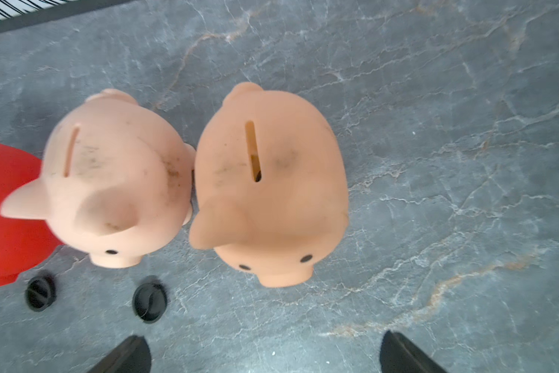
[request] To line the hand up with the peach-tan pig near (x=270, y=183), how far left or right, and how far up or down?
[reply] Left by 2 mm / up by 40 mm
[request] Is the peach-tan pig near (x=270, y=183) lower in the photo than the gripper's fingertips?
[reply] No
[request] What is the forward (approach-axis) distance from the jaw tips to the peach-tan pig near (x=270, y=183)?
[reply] Roughly 57 mm
